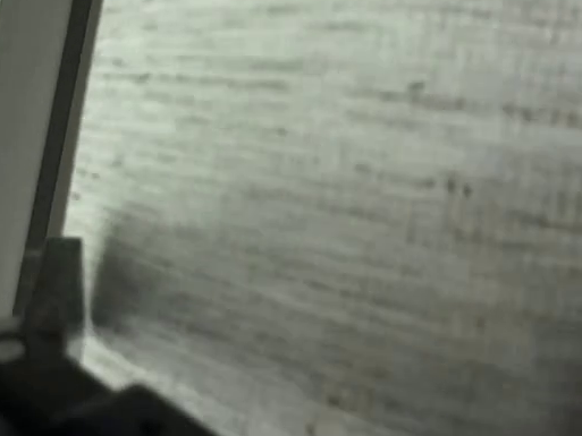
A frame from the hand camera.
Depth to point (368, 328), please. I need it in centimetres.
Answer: 12.6 cm, roughly.
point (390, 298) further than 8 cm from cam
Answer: yep
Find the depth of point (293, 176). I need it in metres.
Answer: That's 0.130 m.
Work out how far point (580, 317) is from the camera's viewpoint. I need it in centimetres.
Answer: Around 12.5 cm.
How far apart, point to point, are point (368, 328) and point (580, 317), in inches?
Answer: My estimate is 1.1 in.
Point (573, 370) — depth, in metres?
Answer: The depth is 0.125 m.
